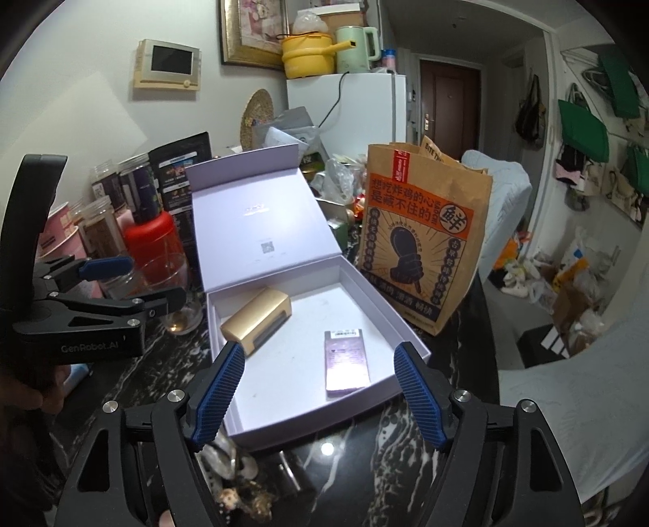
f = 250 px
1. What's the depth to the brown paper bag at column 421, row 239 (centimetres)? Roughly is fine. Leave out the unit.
28
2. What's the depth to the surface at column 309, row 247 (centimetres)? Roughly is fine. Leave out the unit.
40
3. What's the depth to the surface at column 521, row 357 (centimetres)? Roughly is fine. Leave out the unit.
97
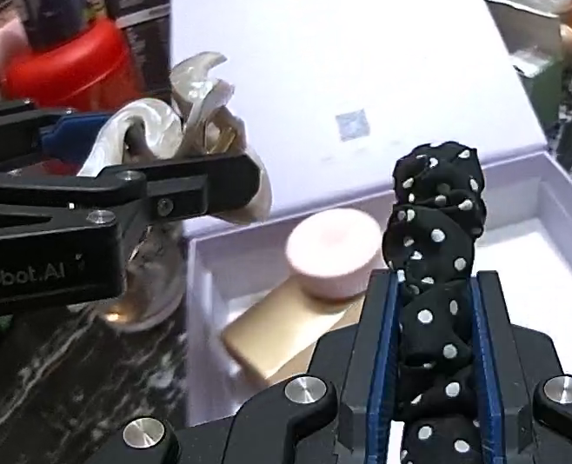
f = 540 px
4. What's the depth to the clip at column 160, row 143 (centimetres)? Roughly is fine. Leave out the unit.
18
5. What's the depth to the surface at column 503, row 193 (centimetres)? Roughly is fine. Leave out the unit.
31
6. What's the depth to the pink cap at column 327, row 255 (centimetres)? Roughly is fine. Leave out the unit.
27
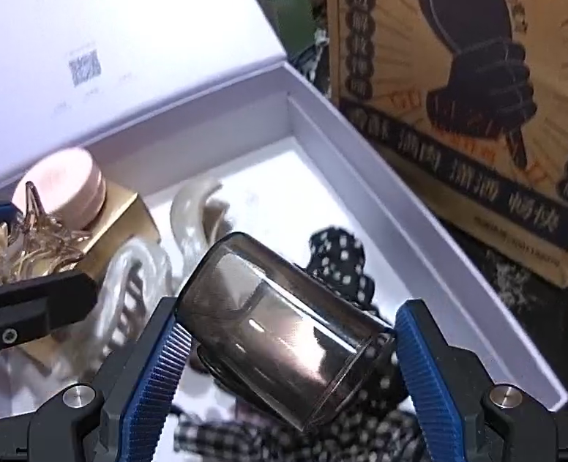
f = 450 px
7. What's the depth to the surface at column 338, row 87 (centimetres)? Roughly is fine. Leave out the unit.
22
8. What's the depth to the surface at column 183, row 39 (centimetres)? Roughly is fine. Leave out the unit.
24
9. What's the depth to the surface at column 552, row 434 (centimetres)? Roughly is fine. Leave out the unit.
6
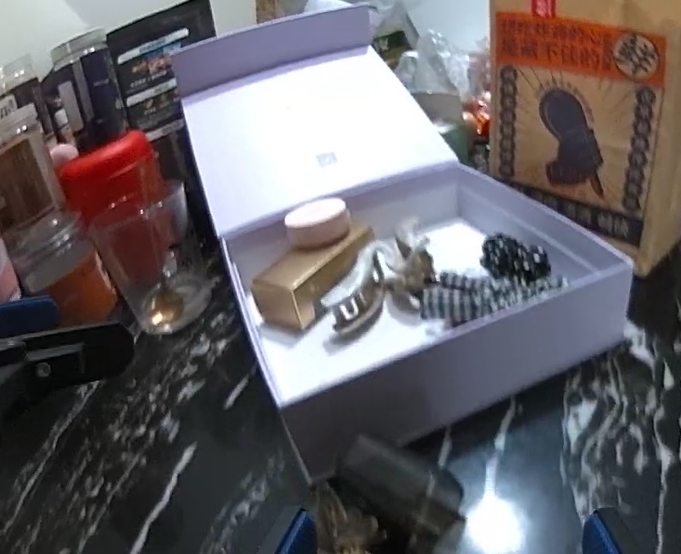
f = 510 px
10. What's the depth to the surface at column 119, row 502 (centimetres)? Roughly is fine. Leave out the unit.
27
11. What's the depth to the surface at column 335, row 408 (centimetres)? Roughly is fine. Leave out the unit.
24
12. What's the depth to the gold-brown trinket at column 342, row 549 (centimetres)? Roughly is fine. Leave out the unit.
19
